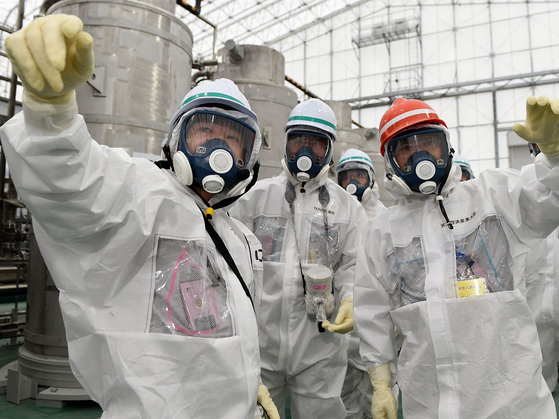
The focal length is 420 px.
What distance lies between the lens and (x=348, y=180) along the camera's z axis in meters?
4.51

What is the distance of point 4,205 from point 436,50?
44.5ft

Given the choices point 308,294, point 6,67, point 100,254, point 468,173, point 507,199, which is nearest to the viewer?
point 100,254

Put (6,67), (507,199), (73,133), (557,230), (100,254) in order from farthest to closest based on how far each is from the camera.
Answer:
(6,67) → (557,230) → (507,199) → (100,254) → (73,133)

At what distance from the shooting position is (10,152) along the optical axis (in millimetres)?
969

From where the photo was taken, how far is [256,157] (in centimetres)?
171

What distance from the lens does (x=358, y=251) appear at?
2.05m

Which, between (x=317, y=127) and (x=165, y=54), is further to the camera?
(x=165, y=54)

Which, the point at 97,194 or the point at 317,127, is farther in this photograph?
the point at 317,127

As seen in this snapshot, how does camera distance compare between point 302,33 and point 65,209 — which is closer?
point 65,209

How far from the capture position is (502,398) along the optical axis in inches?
59.2

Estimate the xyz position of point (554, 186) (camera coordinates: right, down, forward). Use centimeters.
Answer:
(97, -8, 148)

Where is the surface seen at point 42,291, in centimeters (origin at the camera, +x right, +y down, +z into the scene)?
(-179, 62, 325)

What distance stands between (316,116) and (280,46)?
15.4 meters

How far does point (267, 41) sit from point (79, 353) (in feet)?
56.2

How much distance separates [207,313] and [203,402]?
25cm

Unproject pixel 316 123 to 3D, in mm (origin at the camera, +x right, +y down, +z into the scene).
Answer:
(223, -516, 2542)

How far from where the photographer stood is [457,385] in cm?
156

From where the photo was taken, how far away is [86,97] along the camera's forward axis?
10.5 ft

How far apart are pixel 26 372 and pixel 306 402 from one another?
7.43ft

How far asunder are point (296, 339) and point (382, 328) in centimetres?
55

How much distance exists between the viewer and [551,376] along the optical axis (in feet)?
10.3

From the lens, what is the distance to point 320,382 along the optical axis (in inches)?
90.9
